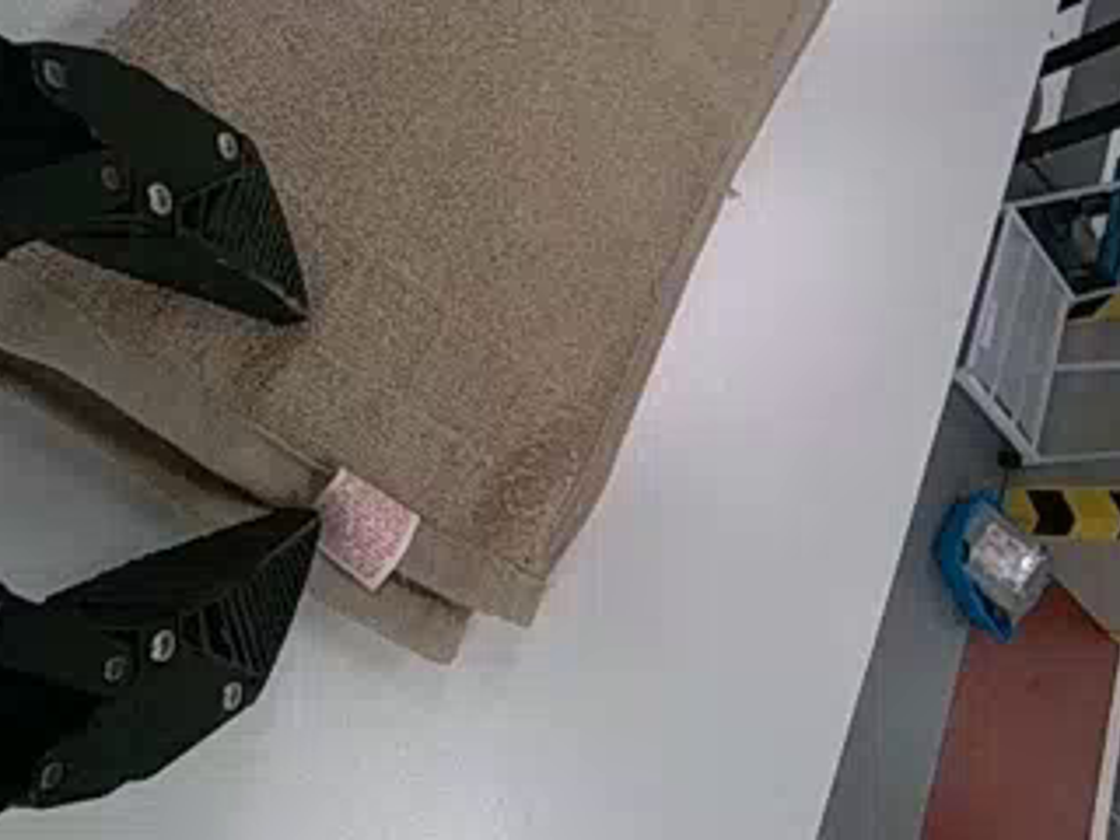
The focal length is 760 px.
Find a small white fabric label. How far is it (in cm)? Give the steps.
Pixel: (369, 526)
Endpoints: (317, 501), (401, 557)
Apparent size = √((401 - 317)² + (557 - 501)²) = 101 px
Real size ≈ 2.6 cm
Distance from the camera = focal length · real size / apparent size = 760 · 2.6 / 101 = 19.6 cm
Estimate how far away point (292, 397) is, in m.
0.19
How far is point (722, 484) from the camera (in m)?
0.28
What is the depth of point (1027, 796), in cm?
195.6
